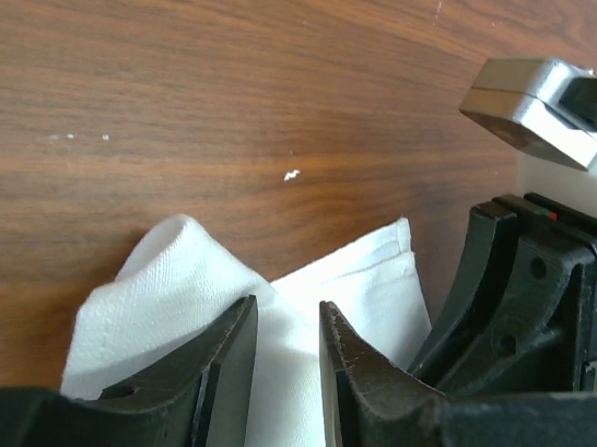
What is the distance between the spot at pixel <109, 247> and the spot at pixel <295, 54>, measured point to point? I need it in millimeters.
about 111mm

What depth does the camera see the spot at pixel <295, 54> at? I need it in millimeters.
about 185mm

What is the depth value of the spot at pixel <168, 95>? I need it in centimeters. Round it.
about 15cm

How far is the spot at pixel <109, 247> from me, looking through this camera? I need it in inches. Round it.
about 5in

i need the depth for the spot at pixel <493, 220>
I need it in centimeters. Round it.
about 17cm

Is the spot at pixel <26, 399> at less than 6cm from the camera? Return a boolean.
true

